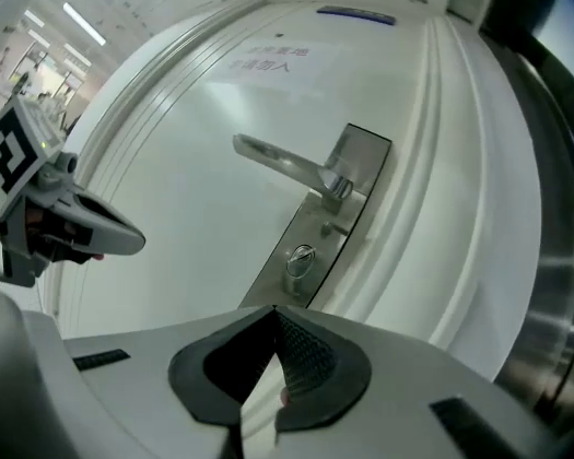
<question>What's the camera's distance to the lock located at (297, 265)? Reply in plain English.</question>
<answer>Its depth is about 7.2 inches.</answer>
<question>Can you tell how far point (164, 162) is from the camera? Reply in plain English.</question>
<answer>I'd say 10.7 inches.</answer>
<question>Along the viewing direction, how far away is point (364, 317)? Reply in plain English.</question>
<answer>The camera is 5.4 inches from point (364, 317).</answer>
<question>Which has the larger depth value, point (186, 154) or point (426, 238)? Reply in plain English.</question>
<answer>Point (186, 154) is the farther one.</answer>
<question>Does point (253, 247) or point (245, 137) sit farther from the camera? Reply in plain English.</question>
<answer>Point (253, 247), by depth.</answer>
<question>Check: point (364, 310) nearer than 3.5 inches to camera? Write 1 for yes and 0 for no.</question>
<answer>0</answer>
